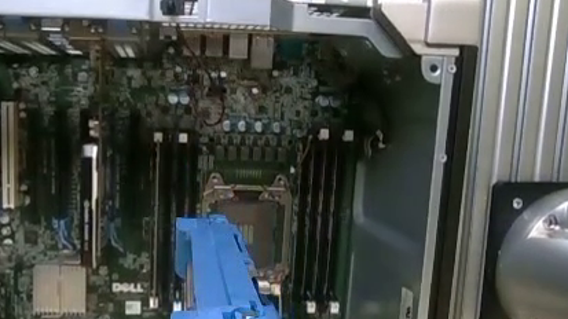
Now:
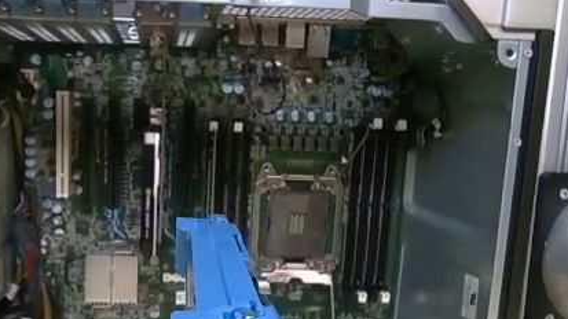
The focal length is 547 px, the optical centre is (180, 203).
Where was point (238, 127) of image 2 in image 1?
[183, 138]
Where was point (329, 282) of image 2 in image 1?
[278, 292]
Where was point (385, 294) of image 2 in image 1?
[334, 305]
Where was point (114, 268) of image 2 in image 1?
[62, 278]
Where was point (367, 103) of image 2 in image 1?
[316, 113]
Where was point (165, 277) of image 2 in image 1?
[115, 286]
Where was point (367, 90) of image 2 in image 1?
[315, 100]
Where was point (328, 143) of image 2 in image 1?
[275, 153]
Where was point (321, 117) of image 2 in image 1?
[268, 127]
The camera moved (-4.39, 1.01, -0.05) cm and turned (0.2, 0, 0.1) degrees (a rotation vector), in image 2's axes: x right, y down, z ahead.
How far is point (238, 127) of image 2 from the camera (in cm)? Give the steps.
Same point in image 1: (183, 138)
Lens distortion: small
Corrected for the turn = (183, 138) rotated by (-0.2, 0, -0.1) degrees = (183, 140)
Parallax in x = 183 - 238 = -55 px
Pixels from centre = 183 - 180 = 3 px
Depth = (focal length × move right - pixels from centre × move ahead) / parallax = (547 × (-4.39) - 3 × (-0.05)) / (-55) = (-2401.33 - (-0.15)) / (-55) = -2401.18 / (-55) = 43.7 cm
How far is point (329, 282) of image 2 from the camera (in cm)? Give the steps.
Same point in image 1: (278, 292)
Lens distortion: small
Corrected for the turn = (278, 292) rotated by (-0.2, 0, -0.1) degrees = (278, 294)
Parallax in x = 278 - 329 = -51 px
Pixels from centre = 278 - 180 = 98 px
Depth = (focal length × move right - pixels from centre × move ahead) / parallax = (547 × (-4.39) - 98 × (-0.05)) / (-51) = (-2401.33 - (-4.9)) / (-51) = -2396.43 / (-51) = 47.0 cm
